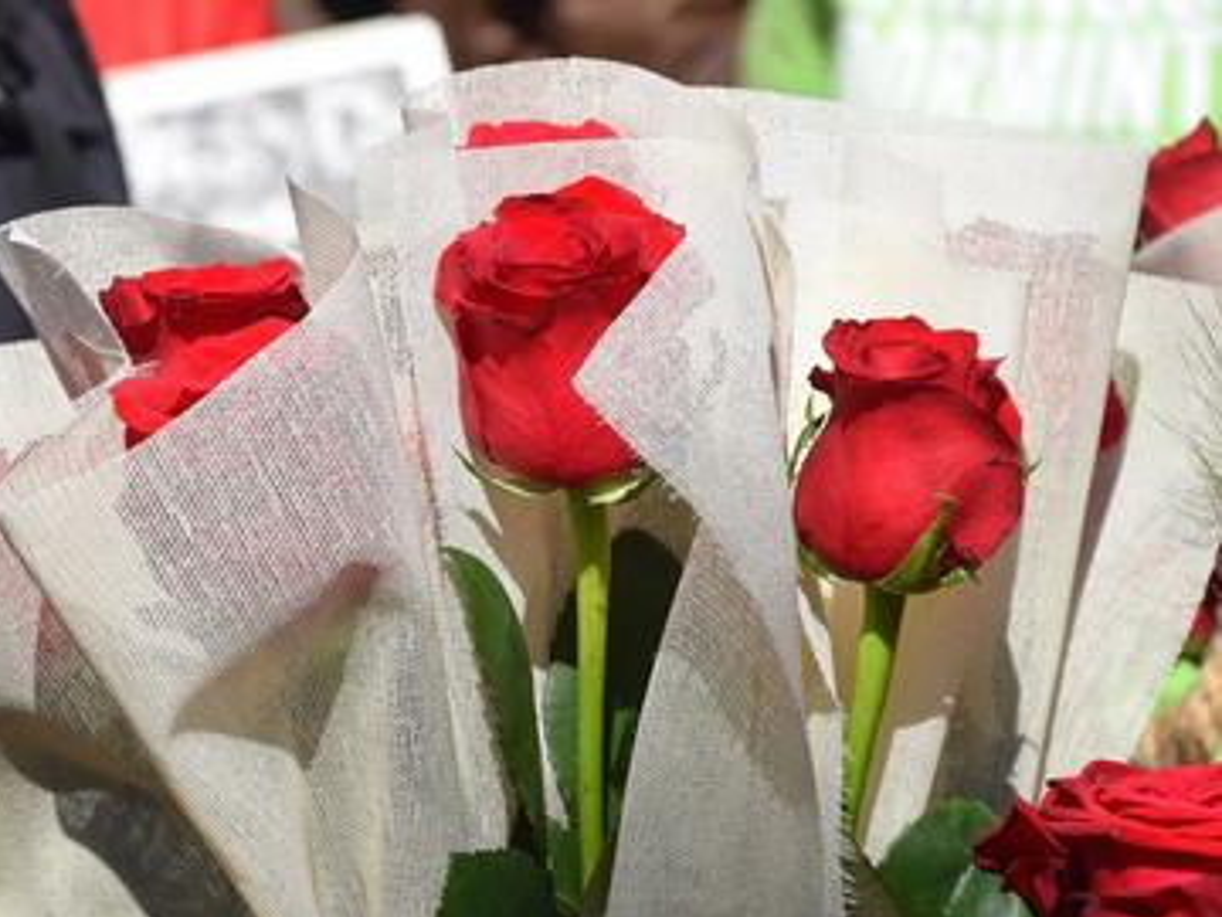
For the log: distance between the sign with text at (266, 120) and the green stem at (592, 674)?
A) 0.96 metres
B) 0.62 metres
=> A) 0.96 metres
How far do you reckon the red rose at (544, 320) is from the green leaf at (504, 677)?
A) 0.05 metres
B) 0.09 metres
=> B) 0.09 metres
What is the length of the red rose at (544, 320) at its widest or tallest, whichever is longer?
A) 0.09 metres
B) 0.06 metres
=> B) 0.06 metres
which one is more distant the sign with text at (266, 120) or the red rose at (544, 320)
A) the red rose
B) the sign with text
=> B) the sign with text
